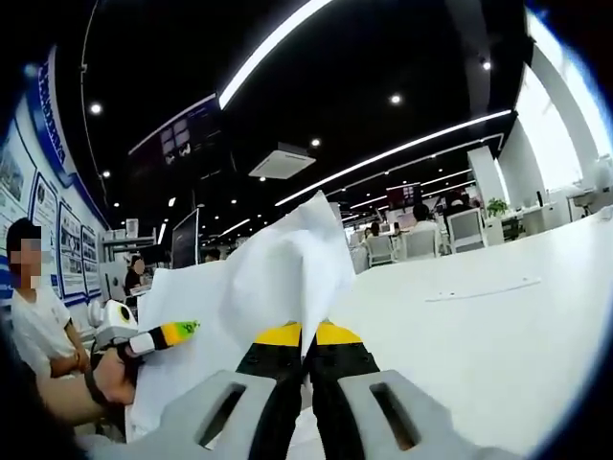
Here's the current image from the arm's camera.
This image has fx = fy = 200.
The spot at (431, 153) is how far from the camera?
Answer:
Roughly 420.9 cm.
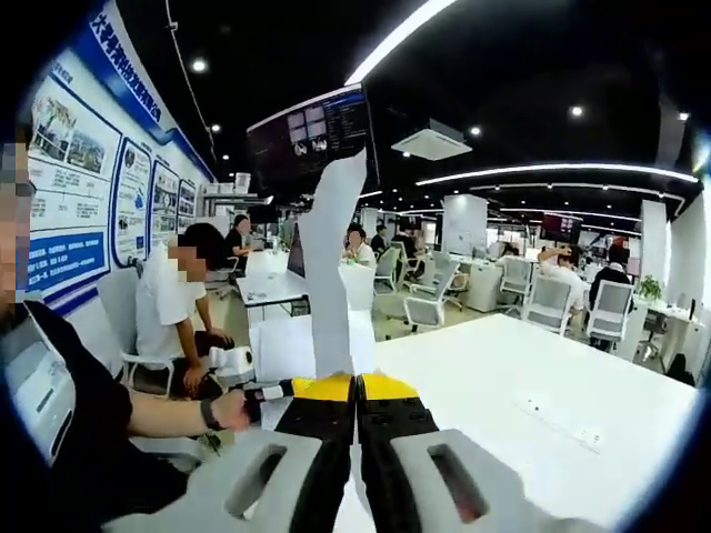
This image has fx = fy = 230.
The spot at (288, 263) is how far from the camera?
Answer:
Roughly 103.1 cm.
